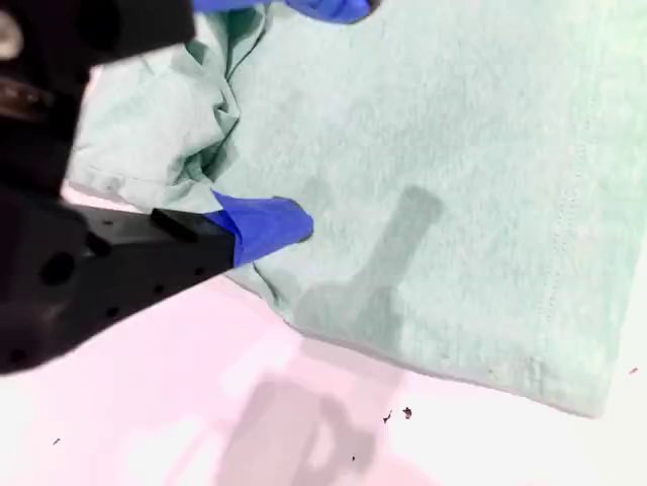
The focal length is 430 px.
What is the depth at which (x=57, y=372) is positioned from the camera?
20.7 centimetres

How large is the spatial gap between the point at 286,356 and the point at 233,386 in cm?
2.5

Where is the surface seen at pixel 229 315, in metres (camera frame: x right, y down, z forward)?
(-0.045, 0.034, 0.168)

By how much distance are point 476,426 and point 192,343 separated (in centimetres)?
11.0

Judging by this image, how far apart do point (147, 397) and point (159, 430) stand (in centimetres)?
1.6

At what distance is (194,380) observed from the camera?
167mm

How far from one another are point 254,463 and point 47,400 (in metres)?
0.121

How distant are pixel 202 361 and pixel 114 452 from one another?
55 mm

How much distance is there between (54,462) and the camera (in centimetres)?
19.1

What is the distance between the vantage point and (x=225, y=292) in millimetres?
173

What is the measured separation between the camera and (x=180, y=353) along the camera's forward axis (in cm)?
17.5

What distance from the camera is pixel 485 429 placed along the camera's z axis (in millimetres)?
118

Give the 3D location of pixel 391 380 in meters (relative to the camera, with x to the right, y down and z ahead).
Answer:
(0.014, 0.048, 0.132)

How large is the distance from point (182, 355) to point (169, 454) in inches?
1.47

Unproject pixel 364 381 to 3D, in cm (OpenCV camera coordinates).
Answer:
(0.6, 5.0, 13.5)

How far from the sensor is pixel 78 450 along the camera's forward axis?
18.6cm

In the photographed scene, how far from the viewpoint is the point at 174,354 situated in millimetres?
176

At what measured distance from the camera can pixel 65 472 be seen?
186 millimetres
